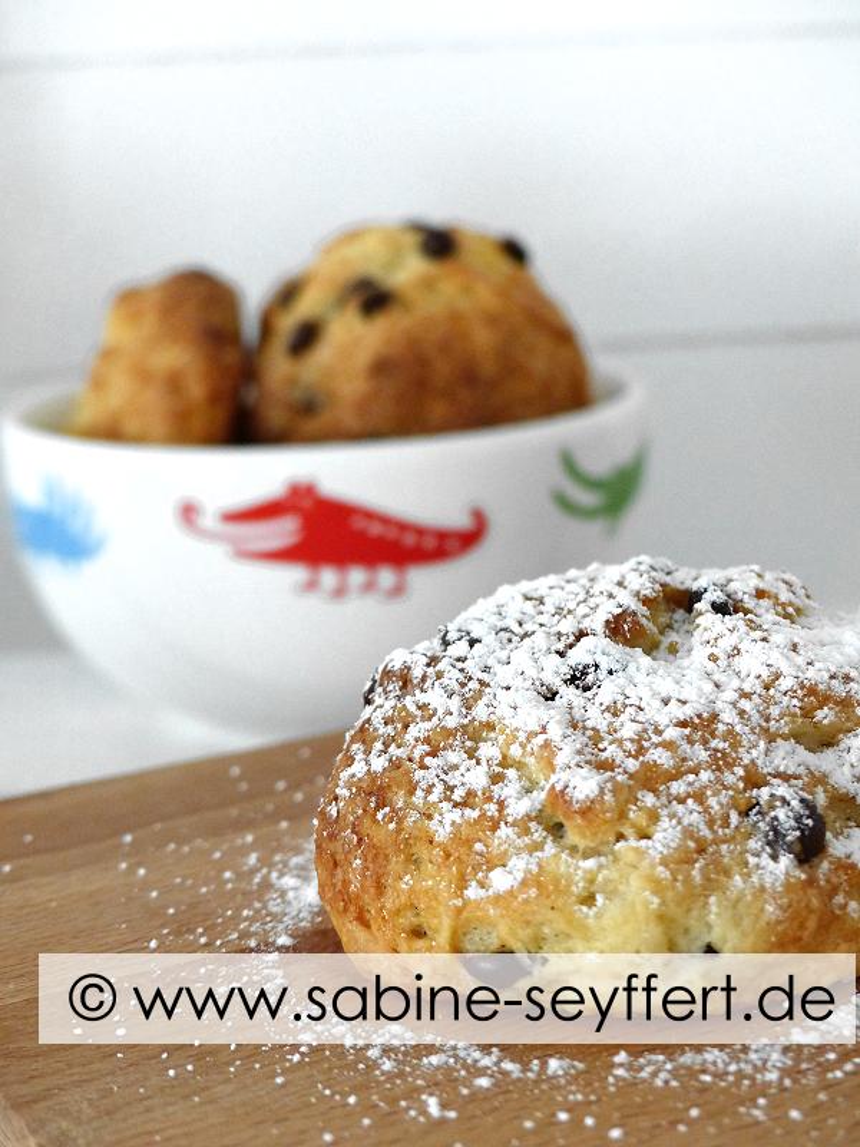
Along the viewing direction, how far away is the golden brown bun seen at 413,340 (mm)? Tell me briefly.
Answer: Close to 521 mm.
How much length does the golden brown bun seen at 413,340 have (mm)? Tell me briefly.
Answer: Somewhere around 70 mm.
